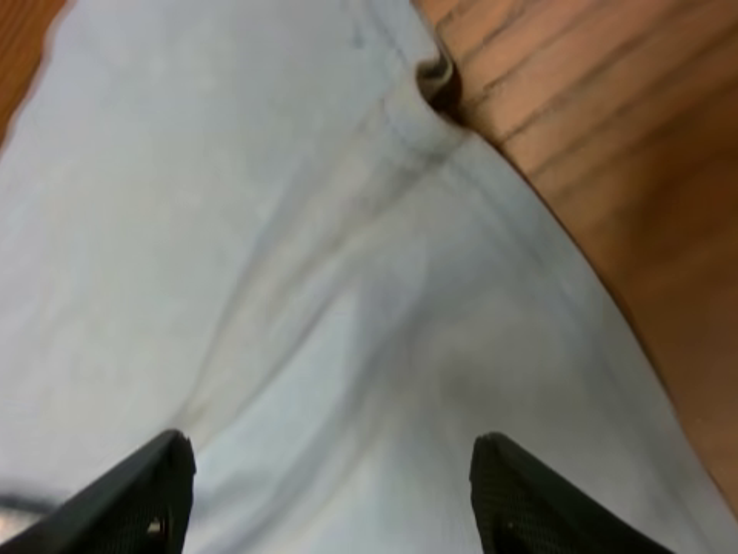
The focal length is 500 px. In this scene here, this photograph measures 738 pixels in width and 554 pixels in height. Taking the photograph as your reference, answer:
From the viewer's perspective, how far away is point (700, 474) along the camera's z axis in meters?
0.129

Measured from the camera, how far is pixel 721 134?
4.30 inches

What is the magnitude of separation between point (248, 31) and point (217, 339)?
10.4cm

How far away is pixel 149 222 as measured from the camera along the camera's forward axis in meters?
0.178

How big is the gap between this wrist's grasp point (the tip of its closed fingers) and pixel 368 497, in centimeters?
8.8

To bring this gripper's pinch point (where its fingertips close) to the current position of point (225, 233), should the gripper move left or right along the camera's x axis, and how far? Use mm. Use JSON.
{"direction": "left", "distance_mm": 41}

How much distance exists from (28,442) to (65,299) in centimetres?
10.2

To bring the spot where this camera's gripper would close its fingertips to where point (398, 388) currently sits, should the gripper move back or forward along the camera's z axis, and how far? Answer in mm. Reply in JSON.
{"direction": "forward", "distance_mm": 61}

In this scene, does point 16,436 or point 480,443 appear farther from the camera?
point 16,436

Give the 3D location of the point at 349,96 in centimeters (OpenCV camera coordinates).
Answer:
(-0.5, -5.0, 13.7)

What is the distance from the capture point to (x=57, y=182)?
0.627ft

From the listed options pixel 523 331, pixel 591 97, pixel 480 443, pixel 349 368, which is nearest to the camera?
pixel 480 443

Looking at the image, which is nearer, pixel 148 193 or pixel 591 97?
pixel 591 97

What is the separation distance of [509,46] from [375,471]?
0.132 m

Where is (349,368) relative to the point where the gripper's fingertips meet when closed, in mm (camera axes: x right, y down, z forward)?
(1, -5, 66)

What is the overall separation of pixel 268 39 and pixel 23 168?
0.130m

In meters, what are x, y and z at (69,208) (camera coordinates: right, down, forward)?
(-0.121, -0.028, 0.192)

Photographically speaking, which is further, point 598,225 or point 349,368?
point 349,368

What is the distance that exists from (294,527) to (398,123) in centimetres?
15.2

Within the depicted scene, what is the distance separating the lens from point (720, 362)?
121 millimetres

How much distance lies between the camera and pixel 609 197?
12.0 centimetres

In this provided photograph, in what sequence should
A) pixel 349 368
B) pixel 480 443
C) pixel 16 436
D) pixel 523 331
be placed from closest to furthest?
pixel 480 443
pixel 523 331
pixel 349 368
pixel 16 436

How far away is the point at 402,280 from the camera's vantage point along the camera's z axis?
14.6 cm

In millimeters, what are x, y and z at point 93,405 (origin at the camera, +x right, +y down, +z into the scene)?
(-127, 59, 220)

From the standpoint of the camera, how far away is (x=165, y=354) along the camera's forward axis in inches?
7.58

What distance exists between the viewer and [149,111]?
16.4 cm

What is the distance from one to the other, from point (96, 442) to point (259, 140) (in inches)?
6.77
